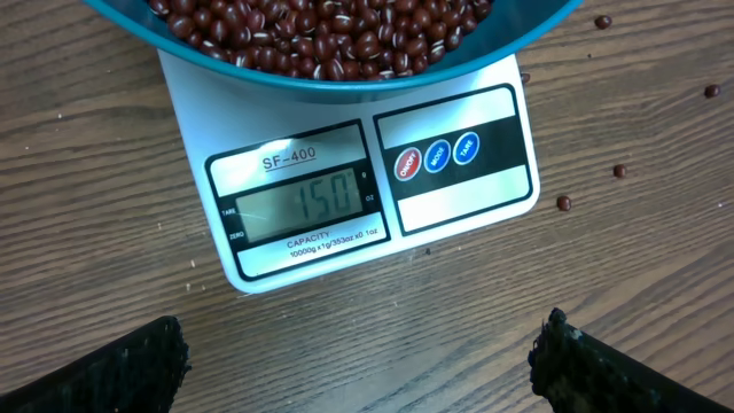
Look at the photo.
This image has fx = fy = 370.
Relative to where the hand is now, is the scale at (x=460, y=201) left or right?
right

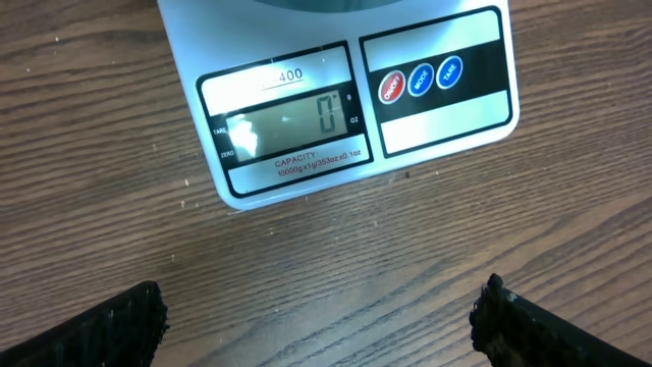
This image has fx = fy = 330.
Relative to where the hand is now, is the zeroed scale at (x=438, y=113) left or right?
right

